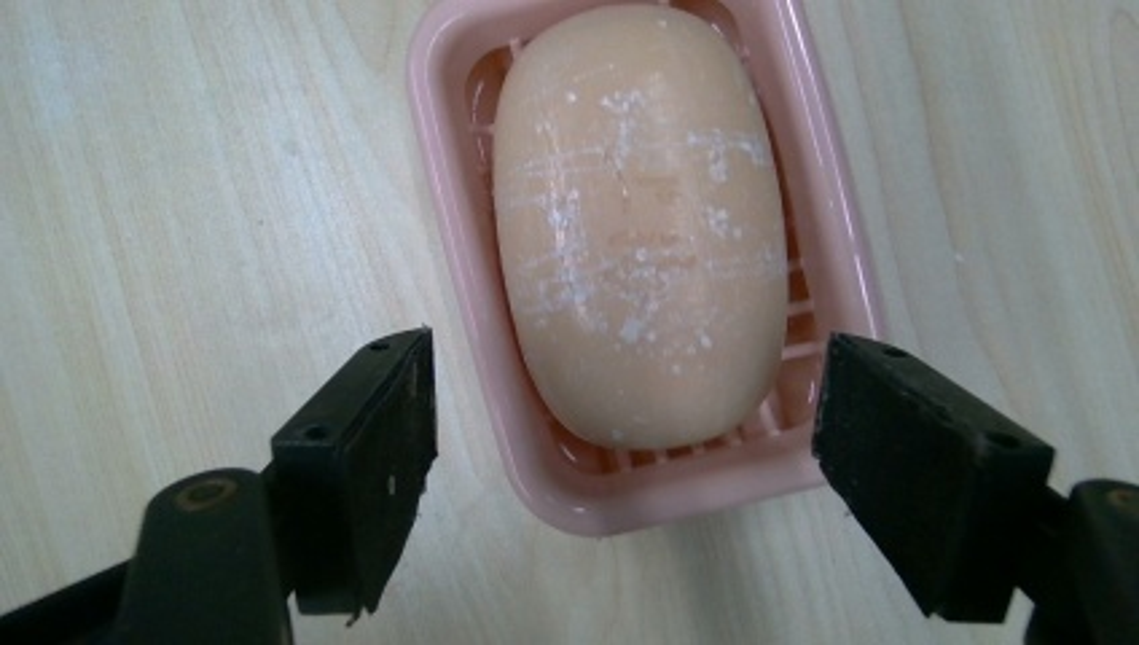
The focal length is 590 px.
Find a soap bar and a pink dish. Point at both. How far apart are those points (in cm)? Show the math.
Soap bar: at (638, 208), depth ≈ 10.8 cm
Pink dish: at (603, 490), depth ≈ 12.7 cm
Offset in the image plane ≈ 5.8 cm
Depth offset = 12.7 − 10.8 = 1.9 cm
Straight-line distance = √(offset in the image plane² + depth offset²) = √(5.8² + 1.9²) = 6.1 cm
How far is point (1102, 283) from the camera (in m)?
0.146
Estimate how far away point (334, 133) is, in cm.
15.6
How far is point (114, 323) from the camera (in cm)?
16.2
